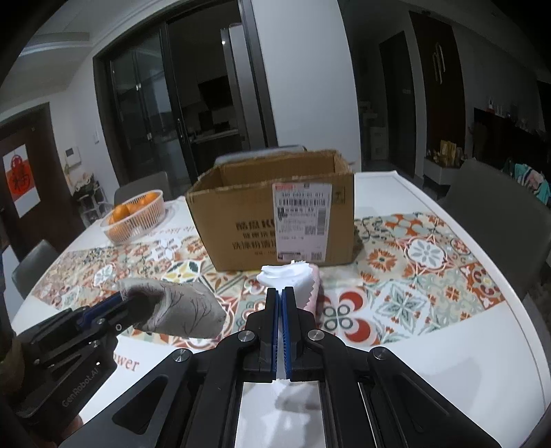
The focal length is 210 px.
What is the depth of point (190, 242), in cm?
46.2
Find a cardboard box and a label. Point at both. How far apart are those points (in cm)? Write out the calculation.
Cardboard box: pixel (230, 201), depth ≈ 27.3 cm
Label: pixel (301, 206), depth ≈ 26.8 cm
Difference in the image plane ≈ 9.3 cm
Depth difference = 27.3 - 26.8 = 0.5 cm
Distance = √(difference in the image plane² + depth difference²) = √(9.3² + 0.5²) = 9.3 cm
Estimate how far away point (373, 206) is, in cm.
46.6
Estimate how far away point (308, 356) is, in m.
0.073
